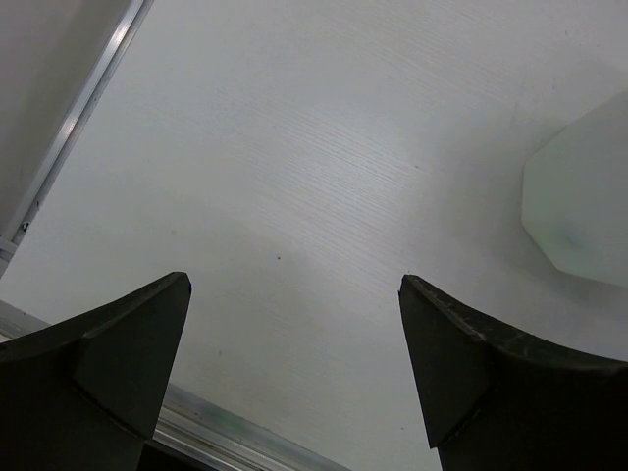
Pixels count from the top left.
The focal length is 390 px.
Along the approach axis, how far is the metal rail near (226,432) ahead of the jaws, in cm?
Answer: 0.7 cm.
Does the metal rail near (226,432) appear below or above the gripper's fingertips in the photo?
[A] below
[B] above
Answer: [A] below
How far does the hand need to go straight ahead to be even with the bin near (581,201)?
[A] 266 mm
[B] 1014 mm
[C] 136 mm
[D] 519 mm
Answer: [C] 136 mm
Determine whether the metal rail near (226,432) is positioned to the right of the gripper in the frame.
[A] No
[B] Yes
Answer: [A] No
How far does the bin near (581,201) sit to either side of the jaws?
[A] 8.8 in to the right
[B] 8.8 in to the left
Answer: [A] 8.8 in to the right
